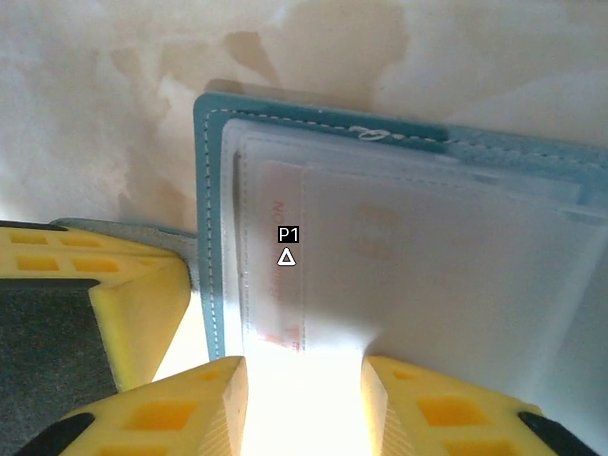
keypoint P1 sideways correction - Left 0.5 cm
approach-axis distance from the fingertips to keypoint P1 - 1.2 cm
